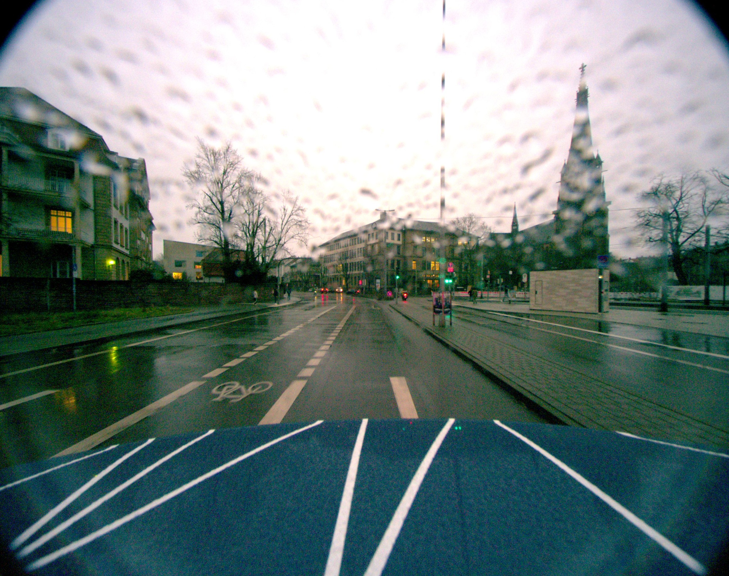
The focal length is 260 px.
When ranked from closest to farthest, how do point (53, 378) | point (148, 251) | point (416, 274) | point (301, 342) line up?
1. point (53, 378)
2. point (301, 342)
3. point (148, 251)
4. point (416, 274)

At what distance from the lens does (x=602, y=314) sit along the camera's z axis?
16160mm

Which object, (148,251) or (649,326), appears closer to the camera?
(649,326)

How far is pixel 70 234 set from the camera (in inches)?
998

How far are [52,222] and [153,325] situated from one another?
27744 mm

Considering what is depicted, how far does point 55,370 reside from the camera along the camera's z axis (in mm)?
5908

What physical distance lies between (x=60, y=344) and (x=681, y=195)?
70.2m

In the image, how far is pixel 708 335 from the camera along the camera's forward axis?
915cm

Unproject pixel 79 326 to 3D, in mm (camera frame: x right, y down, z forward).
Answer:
(-12123, 1488, 10847)

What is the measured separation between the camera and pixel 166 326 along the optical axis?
11828 mm

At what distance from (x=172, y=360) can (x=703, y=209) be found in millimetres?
66305

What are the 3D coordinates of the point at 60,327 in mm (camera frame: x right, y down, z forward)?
(-12326, 1482, 10341)

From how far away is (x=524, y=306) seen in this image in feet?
72.4

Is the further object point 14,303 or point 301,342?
point 14,303

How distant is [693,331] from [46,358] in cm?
2178

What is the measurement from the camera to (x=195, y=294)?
24.8 meters

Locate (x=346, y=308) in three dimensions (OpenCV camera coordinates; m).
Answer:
(-1.68, 1.50, 21.99)

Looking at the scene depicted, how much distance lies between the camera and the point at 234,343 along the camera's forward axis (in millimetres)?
8495

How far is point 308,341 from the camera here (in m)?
8.59

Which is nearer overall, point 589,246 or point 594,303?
point 594,303

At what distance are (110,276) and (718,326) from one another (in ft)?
156

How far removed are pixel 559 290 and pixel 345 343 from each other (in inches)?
643

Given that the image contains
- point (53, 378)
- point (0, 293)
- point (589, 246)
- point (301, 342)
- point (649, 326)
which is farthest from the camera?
point (589, 246)
